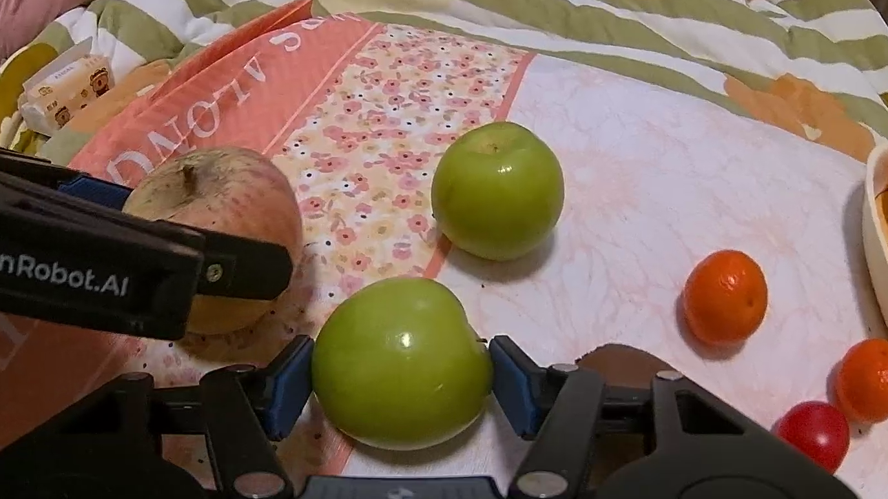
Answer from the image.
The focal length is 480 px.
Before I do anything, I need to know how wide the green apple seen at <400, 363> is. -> 45 millimeters
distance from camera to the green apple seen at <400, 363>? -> 114 millimeters
